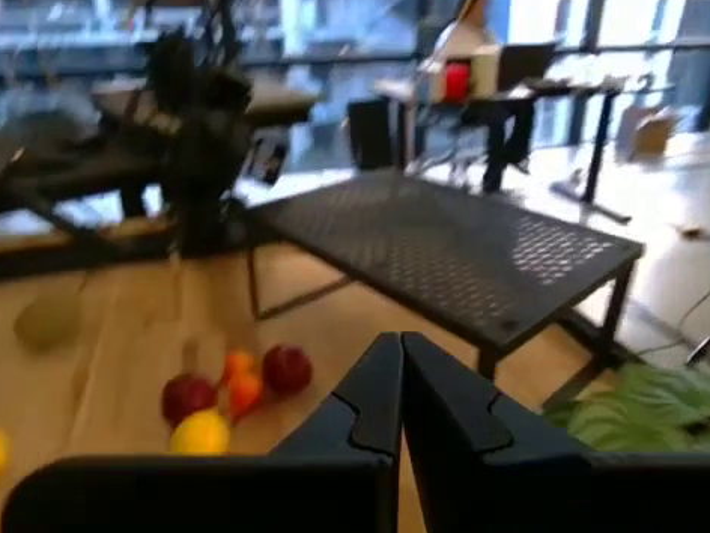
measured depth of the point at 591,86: 2.71 meters
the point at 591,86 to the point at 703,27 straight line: 2.13 meters
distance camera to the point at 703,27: 3.89 meters
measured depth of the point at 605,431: 0.23 meters
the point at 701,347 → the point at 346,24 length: 2.80 meters
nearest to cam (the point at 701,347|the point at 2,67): the point at 701,347
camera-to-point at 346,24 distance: 3.28 meters
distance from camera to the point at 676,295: 2.18 meters
